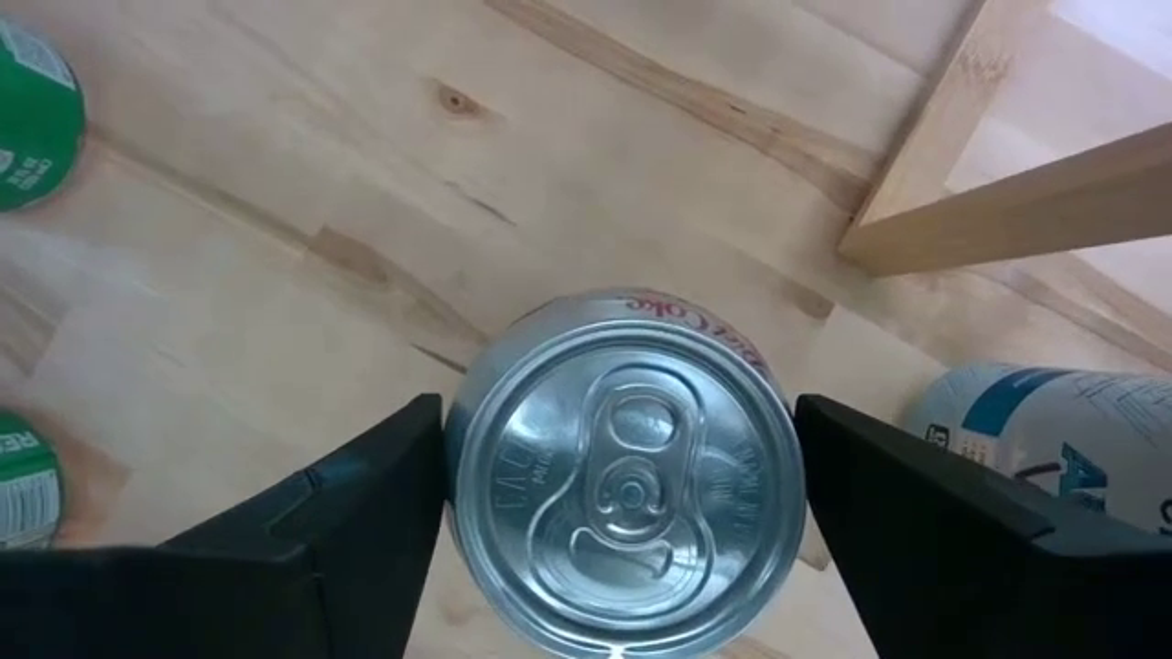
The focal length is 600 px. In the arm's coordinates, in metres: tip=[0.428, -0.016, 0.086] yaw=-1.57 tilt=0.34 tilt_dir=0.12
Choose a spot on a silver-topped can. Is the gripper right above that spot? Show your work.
Silver-topped can: at (629, 487)
Going straight down, the gripper lands at: (639, 425)
Gap right in the image ≈ -0.002 m
Gap up in the image ≈ -0.007 m
Image right, in the arm's axes = (cos(yaw), sin(yaw)) = (cos(-1.57), sin(-1.57)) = (0.001, -1.000)
Image up, in the arm's axes = (-sin(yaw), cos(yaw)) = (1.000, 0.001)
Move = gap right · image right + gap up · image up = -0.002 · (0.001, -1.000) + (-0.007) · (1.000, 0.001) = (-0.007, 0.002) m
New position = tip + move = (0.428, -0.016) + (-0.007, 0.002) = (0.421, -0.014) m
Length of the move = √((-0.007)² + 0.002²) = 0.007 m
Lined up (within 0.02 m)? 0.007 < 0.02, so yes
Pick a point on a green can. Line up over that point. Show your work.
Green can: at (43, 103)
Going straight down, the gripper lands at: (639, 425)
Gap right in the image ≈ -0.181 m
Gap up in the image ≈ 0.084 m
Image right, in the arm's axes = (cos(yaw), sin(yaw)) = (cos(-1.57), sin(-1.57)) = (0.001, -1.000)
Image up, in the arm's axes = (-sin(yaw), cos(yaw)) = (1.000, 0.001)
Move = gap right · image right + gap up · image up = -0.181 · (0.001, -1.000) + 0.084 · (1.000, 0.001) = (0.084, 0.181) m
New position = tip + move = (0.428, -0.016) + (0.084, 0.181) = (0.512, 0.165) m
Length of the move = √(0.084² + 0.181²) = 0.200 m
Lined up already (within 0.02 m)? 0.200 ≥ 0.02, so no
